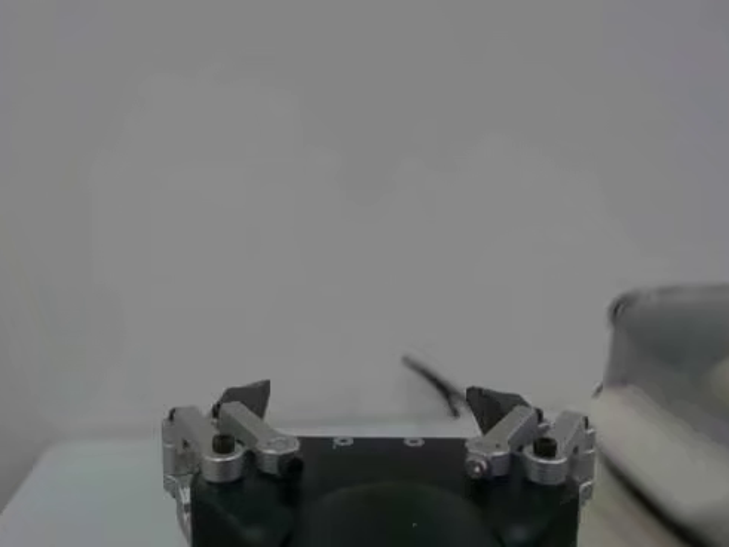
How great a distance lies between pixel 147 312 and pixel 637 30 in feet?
1.768

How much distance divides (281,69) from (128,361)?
1.039ft

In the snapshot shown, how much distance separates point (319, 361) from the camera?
1.665ft

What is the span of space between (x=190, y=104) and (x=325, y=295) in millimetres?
214

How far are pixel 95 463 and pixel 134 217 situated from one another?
0.760ft

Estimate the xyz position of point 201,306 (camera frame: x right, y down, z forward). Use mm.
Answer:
(-160, 33, 471)

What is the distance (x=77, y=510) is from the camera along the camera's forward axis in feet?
1.273

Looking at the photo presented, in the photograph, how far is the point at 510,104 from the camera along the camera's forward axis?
469mm

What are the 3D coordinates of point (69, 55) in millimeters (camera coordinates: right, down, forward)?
(-249, -183, 398)

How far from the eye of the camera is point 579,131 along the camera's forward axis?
0.486 m

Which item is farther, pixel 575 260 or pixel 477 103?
pixel 575 260

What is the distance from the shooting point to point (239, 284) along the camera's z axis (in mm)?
471

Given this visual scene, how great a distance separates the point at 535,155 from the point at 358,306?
0.751ft

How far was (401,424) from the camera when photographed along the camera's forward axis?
1.733ft

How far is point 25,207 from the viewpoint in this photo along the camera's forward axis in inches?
16.56

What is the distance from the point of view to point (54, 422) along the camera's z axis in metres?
0.485

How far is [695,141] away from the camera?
1.663 ft

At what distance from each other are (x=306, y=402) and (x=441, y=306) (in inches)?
6.89

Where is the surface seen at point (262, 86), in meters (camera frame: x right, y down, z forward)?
(-0.091, -0.164, 0.428)

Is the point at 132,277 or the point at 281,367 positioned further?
the point at 281,367

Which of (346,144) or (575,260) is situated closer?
(346,144)
